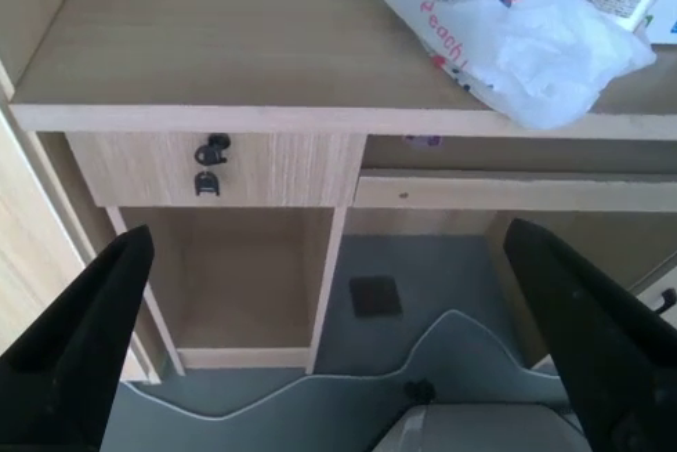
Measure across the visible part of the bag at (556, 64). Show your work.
Real size ~ 18.5 cm
Endpoints: (437, 64), (652, 64)
Apparent size = 652 - 437 = 215 px
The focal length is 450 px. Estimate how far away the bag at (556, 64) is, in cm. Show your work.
Depth = focal length * real size / apparent size = 450 * 18.5 / 215 = 38.7 cm
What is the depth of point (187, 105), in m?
0.39
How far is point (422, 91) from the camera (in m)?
0.42
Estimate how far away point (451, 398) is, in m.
0.94
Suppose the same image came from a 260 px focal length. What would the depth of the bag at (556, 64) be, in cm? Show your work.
Depth = focal length * real size / apparent size = 260 * 18.5 / 215 = 22.4 cm
